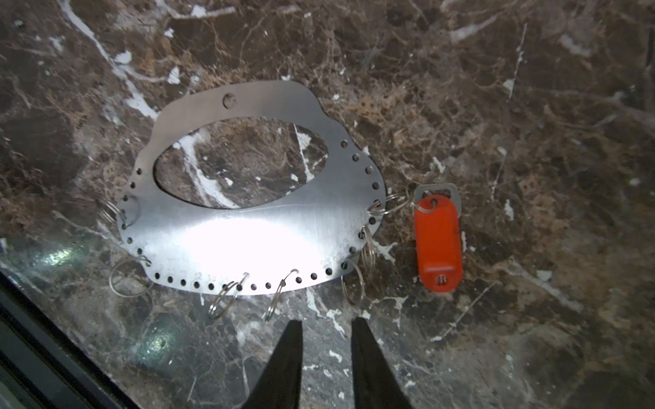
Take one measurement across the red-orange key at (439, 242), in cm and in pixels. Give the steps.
Real span ≈ 2.1 cm
Endpoints: (416, 245), (459, 241)
Apparent span = sqrt((459 - 416)^2 + (245 - 241)^2) = 43 px
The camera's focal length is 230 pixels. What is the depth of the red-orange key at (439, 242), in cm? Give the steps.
Distance = focal length * real span / apparent span = 230 * 2.1 / 43 = 11.2 cm
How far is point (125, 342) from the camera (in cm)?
15.8
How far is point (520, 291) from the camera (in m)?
0.120
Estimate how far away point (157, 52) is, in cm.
14.5
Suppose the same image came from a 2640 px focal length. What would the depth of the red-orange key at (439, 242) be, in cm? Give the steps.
Distance = focal length * real span / apparent span = 2640 * 2.1 / 43 = 128.9 cm
